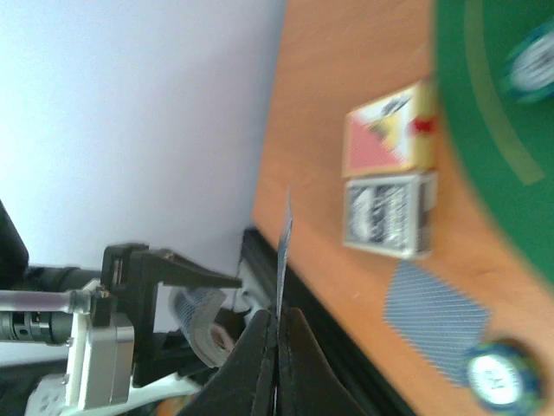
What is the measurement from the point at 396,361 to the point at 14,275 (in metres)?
0.301

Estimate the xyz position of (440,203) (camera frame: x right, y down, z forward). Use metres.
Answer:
(0.123, -0.003, 0.255)

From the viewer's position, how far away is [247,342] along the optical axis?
0.227ft

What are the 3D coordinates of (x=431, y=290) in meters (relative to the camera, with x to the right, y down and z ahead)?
(0.118, 0.064, 0.258)

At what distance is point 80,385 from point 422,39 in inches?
13.29

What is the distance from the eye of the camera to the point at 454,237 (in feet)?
0.792

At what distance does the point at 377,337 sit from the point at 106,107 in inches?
20.51

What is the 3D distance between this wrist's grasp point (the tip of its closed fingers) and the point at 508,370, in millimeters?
171

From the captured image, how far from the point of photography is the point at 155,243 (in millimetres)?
643

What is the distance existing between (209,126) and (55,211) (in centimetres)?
29.7

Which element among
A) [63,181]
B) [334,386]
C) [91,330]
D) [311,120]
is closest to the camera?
[334,386]

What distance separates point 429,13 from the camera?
27.2 centimetres

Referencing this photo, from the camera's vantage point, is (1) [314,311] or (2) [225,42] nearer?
(1) [314,311]

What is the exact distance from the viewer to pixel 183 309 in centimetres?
24.1

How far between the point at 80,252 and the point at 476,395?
0.617 metres

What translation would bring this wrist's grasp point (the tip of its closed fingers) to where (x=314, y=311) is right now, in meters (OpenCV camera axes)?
(0.045, 0.095, 0.324)

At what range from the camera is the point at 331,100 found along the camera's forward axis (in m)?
0.406

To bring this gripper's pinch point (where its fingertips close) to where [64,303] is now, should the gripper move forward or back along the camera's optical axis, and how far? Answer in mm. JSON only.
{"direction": "forward", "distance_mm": 92}

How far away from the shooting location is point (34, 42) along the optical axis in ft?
1.602

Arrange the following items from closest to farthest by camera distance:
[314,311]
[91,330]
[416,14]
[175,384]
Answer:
[91,330] < [416,14] < [175,384] < [314,311]

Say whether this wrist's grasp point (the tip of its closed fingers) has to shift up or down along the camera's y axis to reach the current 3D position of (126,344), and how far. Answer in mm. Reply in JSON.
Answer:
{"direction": "down", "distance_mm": 43}

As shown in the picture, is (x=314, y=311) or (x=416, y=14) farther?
(x=314, y=311)

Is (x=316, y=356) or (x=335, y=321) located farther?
(x=335, y=321)

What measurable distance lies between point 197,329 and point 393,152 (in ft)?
0.657

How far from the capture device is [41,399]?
15.24 inches

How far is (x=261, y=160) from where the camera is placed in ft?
2.028

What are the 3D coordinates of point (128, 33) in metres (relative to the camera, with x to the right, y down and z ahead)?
(-0.233, -0.272, 0.525)
